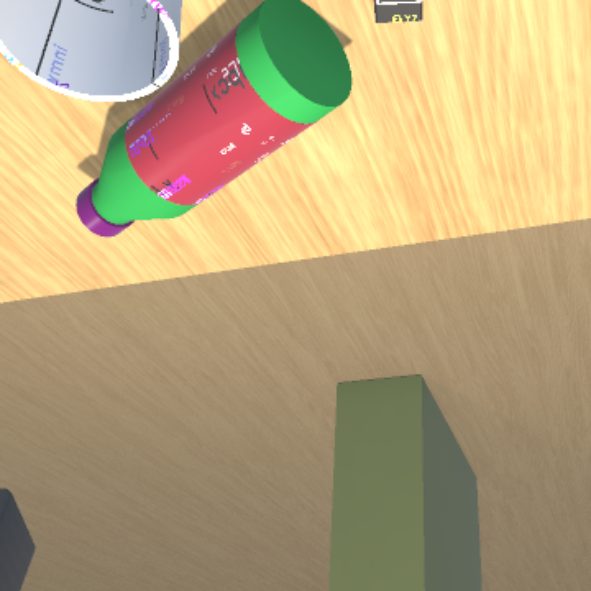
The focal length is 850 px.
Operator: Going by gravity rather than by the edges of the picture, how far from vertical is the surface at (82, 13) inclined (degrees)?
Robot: 5 deg
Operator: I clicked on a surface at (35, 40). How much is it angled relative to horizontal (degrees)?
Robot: 85 deg
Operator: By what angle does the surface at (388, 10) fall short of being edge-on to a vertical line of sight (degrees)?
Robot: 90 deg
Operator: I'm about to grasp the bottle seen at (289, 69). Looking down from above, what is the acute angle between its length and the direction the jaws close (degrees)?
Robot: 44 deg
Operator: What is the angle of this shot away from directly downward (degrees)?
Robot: 60 deg
